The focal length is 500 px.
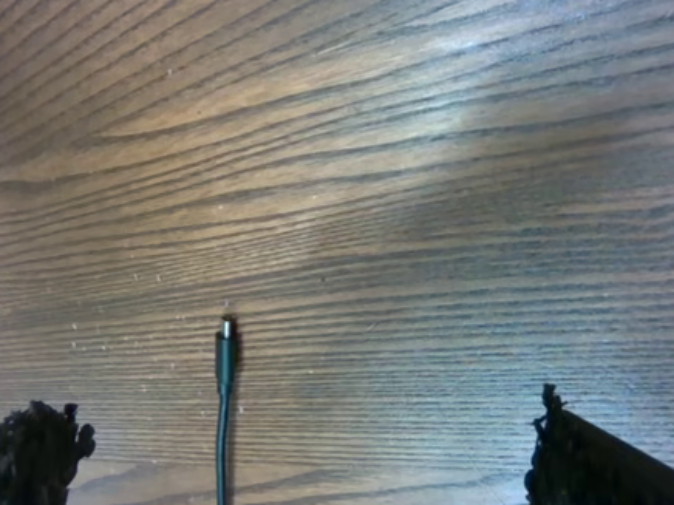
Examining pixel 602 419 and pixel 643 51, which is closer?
pixel 643 51

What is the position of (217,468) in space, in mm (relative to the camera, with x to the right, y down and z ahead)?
(-57, 103, 236)

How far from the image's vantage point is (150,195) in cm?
21.2

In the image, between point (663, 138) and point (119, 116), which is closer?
point (663, 138)

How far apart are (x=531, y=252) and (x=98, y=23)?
0.620 feet

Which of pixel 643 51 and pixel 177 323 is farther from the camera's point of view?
pixel 177 323

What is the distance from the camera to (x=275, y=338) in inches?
8.24

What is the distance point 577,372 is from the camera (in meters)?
0.173

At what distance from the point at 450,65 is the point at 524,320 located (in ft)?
0.289

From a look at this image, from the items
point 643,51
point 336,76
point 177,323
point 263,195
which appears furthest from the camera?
point 177,323

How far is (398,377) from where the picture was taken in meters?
0.195

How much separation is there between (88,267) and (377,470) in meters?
0.161

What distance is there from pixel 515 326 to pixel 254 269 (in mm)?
101

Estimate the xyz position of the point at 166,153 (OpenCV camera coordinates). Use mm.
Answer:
(-71, -41, 204)

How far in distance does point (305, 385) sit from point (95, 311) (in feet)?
0.370

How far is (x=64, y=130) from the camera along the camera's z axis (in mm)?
218

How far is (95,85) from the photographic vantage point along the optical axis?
20.7 centimetres

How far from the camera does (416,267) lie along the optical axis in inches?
7.15

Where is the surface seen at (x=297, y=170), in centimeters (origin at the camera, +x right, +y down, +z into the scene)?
(-1.5, -3.1, 18.7)

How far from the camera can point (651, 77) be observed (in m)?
0.145

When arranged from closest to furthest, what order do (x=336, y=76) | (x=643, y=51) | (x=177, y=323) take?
(x=643, y=51)
(x=336, y=76)
(x=177, y=323)

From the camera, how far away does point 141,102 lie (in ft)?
0.661

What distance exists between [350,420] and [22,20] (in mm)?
223
